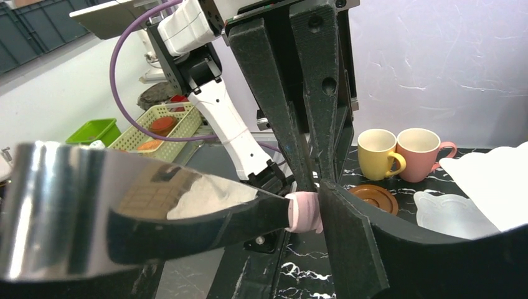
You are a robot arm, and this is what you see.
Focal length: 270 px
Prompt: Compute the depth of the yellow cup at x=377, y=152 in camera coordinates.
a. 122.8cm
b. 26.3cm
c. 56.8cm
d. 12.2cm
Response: c

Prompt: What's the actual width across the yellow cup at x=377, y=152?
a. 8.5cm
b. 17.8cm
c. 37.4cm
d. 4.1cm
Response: a

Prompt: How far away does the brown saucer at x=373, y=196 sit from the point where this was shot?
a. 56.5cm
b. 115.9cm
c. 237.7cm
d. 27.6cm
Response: a

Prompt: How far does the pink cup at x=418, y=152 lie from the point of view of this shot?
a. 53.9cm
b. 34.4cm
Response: a

